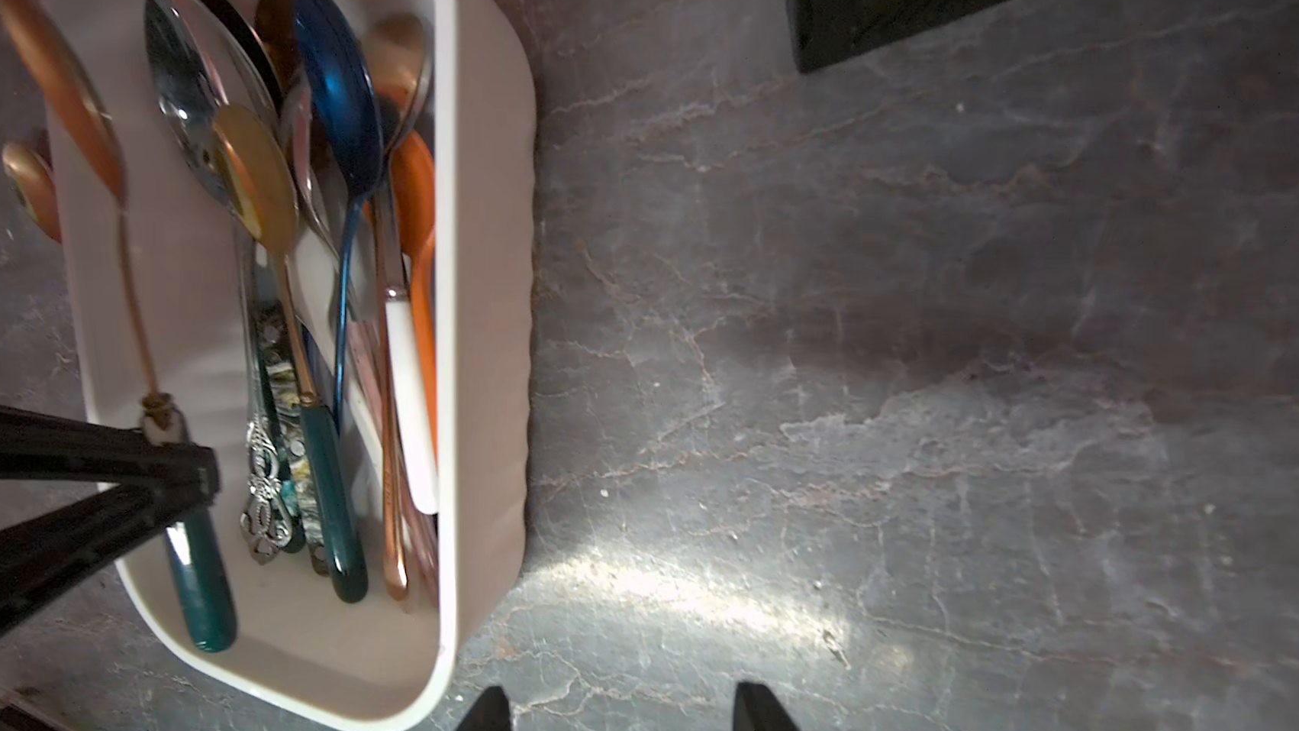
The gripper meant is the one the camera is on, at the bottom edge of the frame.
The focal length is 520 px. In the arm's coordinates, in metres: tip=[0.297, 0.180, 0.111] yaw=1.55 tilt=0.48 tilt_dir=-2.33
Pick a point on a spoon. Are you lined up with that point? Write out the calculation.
Spoon: pixel (261, 192)
Where the gripper would land: (723, 538)
Offset right in the picture ~ -0.163 m
Offset up in the picture ~ 0.115 m
Picture right, in the arm's axes = (cos(yaw), sin(yaw)) = (cos(1.55), sin(1.55)) = (0.021, 1.000)
Picture up, in the arm's axes = (-sin(yaw), cos(yaw)) = (-1.000, 0.021)
Move = offset right * picture right + offset up * picture up = -0.163 * (0.021, 1.000) + 0.115 * (-1.000, 0.021) = (-0.118, -0.161) m
New position = tip + move = (0.297, 0.180) + (-0.118, -0.161) = (0.179, 0.019) m
Distance to move = sqrt((-0.118)**2 + (-0.161)**2) = 0.200 m
Lined up (within 0.02 m)? 0.200 >= 0.02, so no
